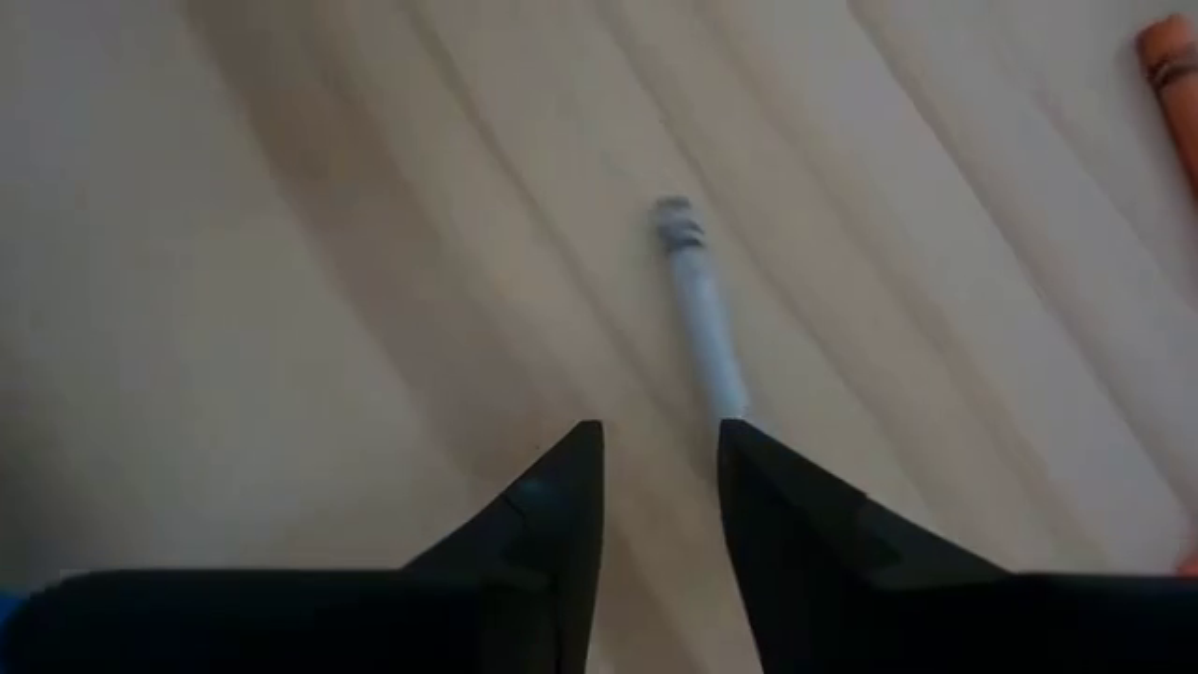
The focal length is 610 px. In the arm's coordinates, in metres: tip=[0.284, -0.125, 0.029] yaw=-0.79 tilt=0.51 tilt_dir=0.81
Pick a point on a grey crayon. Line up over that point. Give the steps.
Grey crayon: pixel (702, 309)
Going straight down, the gripper lands at: (653, 441)
Gap right in the picture ≈ 0.012 m
Gap up in the picture ≈ 0.030 m
Picture right, in the arm's axes = (cos(yaw), sin(yaw)) = (cos(-0.79), sin(-0.79)) = (0.704, -0.710)
Picture up, in the arm's axes = (-sin(yaw), cos(yaw)) = (0.710, 0.704)
Move = gap right · picture right + gap up · picture up = 0.012 · (0.704, -0.710) + 0.030 · (0.710, 0.704) = (0.030, 0.013) m
New position = tip + move = (0.284, -0.125) + (0.030, 0.013) = (0.314, -0.112) m
Length of the move = √(0.030² + 0.013²) = 0.033 m
Lined up to begin with (within 0.02 m)? 0.033 ≥ 0.02, so no
